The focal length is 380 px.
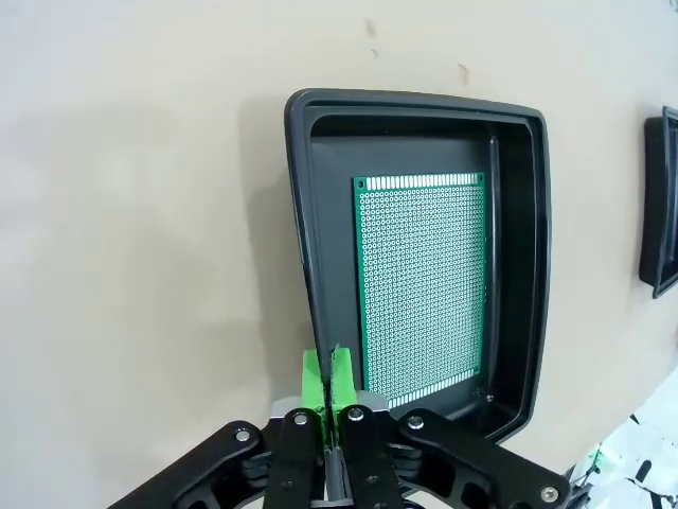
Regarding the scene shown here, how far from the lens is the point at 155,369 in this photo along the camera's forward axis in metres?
0.16

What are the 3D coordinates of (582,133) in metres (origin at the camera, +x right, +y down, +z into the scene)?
(0.182, -0.094, 0.235)

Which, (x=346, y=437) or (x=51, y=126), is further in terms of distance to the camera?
(x=51, y=126)

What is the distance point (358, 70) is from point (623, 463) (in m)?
0.93

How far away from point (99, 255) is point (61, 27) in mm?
104

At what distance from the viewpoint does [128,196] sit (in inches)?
5.57

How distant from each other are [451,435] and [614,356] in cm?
36.7

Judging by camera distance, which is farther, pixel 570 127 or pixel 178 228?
pixel 570 127

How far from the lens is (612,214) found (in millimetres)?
272

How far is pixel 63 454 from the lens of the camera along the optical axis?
14.8 centimetres

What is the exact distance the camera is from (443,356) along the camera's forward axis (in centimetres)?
19.0

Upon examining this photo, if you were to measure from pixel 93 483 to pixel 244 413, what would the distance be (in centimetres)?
10.3

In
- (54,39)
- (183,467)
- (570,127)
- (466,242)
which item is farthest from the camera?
(570,127)

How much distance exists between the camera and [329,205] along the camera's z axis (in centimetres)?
15.3

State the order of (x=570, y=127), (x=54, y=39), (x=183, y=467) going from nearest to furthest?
(x=183, y=467) < (x=54, y=39) < (x=570, y=127)

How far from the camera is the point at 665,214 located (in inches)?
10.50

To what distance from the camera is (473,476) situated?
81 millimetres

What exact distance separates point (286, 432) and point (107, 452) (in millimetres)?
132

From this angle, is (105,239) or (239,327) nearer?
(105,239)

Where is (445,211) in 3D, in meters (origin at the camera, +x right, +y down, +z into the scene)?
(0.050, -0.022, 0.174)

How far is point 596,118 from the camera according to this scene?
241mm

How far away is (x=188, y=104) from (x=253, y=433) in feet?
0.42

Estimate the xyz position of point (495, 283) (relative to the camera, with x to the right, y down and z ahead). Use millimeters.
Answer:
(85, 13, 196)
